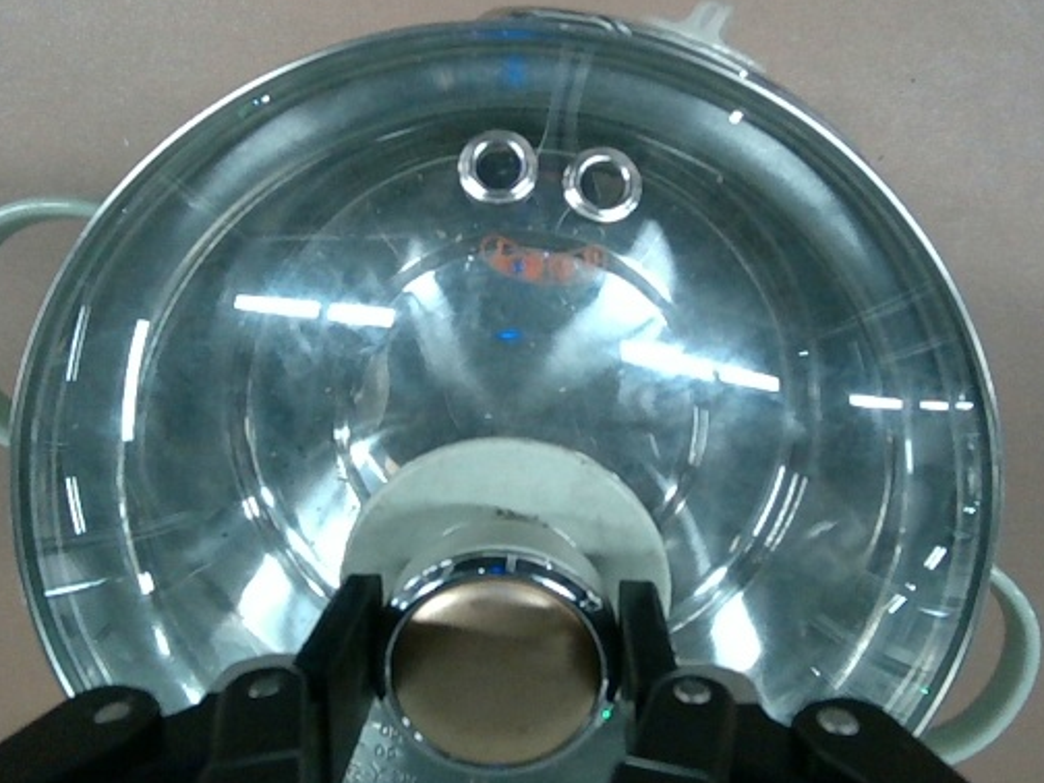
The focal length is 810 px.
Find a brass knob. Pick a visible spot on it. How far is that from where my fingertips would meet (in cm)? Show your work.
Where the fingertips would meet: pixel (498, 650), depth ≈ 16.4 cm
Brass knob: pixel (500, 659), depth ≈ 13.6 cm
Ahead = object depth − fingertip depth = 13.6 − 16.4 = -2.8 cm
Right of the fingertips ≈ 0.2 cm
Down from the fingertips ≈ -0.9 cm
Total distance = √(ahead² + right² + down²) = √((-2.8)² + 0.2² + (-0.9)²) = 2.9 cm
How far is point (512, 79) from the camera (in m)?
0.161
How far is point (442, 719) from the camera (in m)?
0.137
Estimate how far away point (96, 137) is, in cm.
30.2
